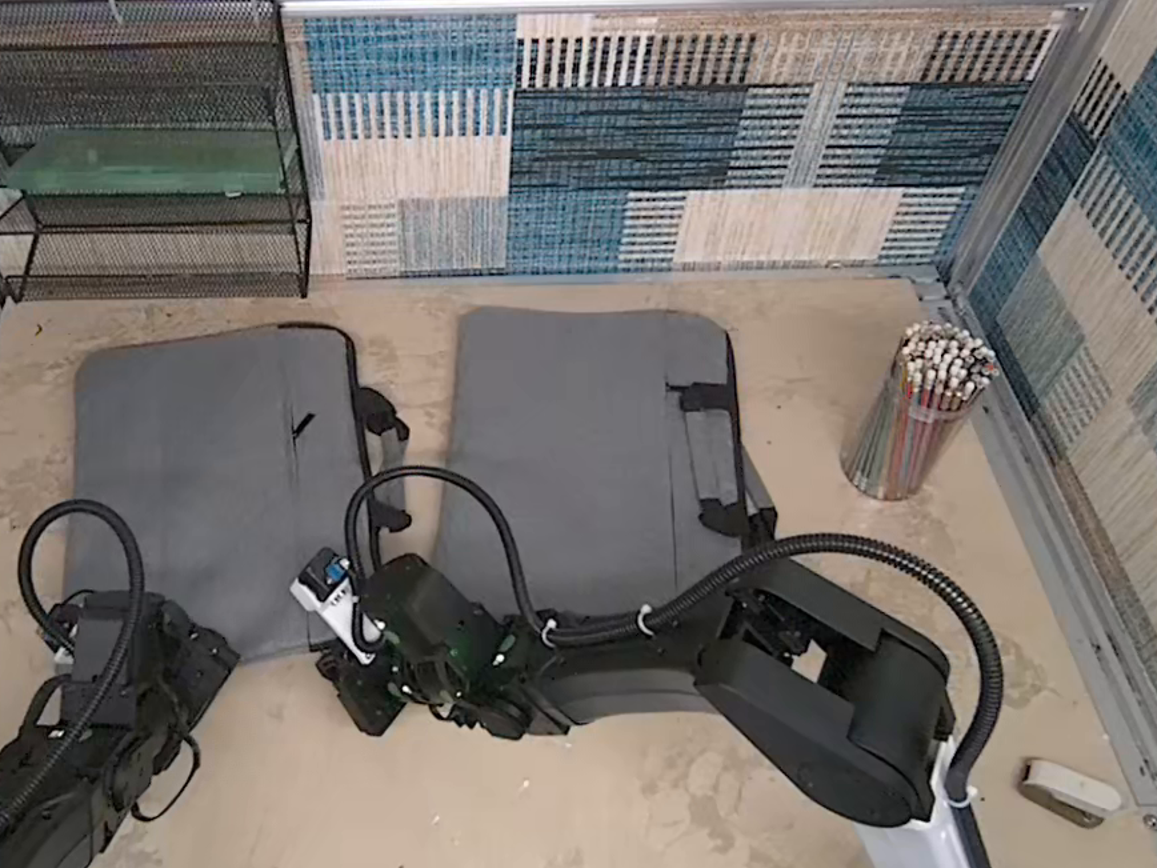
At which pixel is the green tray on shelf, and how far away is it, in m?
(155, 164), 0.951 m
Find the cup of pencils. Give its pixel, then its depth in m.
(937, 372), 0.900 m
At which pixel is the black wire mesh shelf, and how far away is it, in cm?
(107, 147), 99.6 cm
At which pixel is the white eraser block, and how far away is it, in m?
(1079, 798), 0.817 m
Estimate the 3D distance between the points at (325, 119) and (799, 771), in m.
0.815
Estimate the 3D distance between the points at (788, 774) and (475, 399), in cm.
59.6
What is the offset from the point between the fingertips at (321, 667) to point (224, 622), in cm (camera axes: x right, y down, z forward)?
-9.2, -3.7, 1.7
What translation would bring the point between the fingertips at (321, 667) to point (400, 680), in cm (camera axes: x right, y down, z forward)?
7.6, -2.3, -11.9
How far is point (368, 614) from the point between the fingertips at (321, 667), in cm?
20.6
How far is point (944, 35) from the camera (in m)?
1.033
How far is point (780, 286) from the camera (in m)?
1.237
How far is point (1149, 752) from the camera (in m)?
0.891
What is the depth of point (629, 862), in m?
0.823
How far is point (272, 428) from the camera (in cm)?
104.4
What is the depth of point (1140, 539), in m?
0.976
